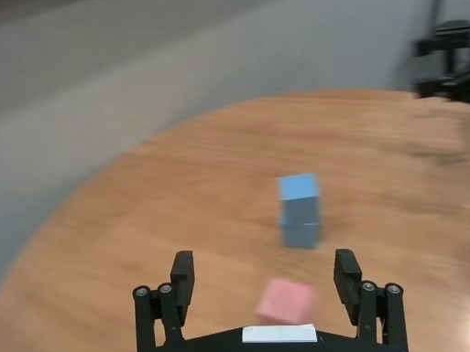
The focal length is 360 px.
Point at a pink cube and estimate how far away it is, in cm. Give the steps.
Location: (287, 300)
Opposite edges: (261, 299), (310, 304)
Span in pixels = √((310 − 261)² + (304 − 299)²) = 49 px
Actual span ≈ 3.3 cm
Distance = focal length × actual span / span in pixels = 360 × 3.3 / 49 = 24.2 cm
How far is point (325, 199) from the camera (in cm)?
36.3
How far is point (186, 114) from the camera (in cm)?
59.9
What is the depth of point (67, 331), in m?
0.294
